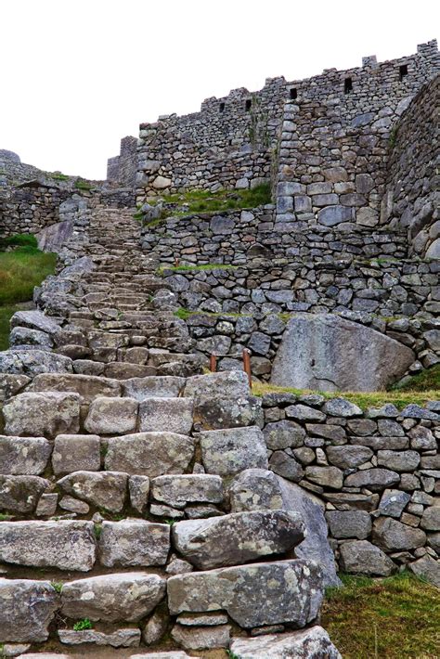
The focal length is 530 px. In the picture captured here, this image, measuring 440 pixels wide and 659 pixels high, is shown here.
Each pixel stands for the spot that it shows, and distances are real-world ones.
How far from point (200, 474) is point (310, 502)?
2933 mm

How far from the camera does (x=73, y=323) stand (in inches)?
253

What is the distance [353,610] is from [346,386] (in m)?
3.80

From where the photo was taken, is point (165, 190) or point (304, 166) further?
point (165, 190)

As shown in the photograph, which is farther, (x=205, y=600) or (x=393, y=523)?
(x=393, y=523)

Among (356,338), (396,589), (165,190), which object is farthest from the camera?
(165,190)

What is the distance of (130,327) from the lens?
21.5 ft

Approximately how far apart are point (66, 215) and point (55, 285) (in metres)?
9.46

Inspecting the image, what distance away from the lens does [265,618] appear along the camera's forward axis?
2545mm

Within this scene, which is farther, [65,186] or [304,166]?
[65,186]

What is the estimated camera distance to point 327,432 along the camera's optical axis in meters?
6.17

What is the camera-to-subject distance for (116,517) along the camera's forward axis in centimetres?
314

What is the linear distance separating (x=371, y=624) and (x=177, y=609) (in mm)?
2591

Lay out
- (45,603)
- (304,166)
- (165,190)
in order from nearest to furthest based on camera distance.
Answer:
1. (45,603)
2. (304,166)
3. (165,190)

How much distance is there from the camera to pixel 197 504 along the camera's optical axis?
3.25 m

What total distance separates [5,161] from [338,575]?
30.1 m

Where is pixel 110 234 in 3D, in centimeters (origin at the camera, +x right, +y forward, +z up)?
(-261, 1252, 226)

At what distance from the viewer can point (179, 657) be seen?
7.82 feet

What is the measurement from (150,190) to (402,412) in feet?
40.9

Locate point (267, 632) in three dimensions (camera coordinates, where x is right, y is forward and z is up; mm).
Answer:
(230, 2539, -1458)

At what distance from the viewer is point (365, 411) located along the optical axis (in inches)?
244

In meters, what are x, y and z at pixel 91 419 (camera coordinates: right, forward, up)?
(-0.94, 3.85, -0.65)

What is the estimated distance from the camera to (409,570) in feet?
18.8
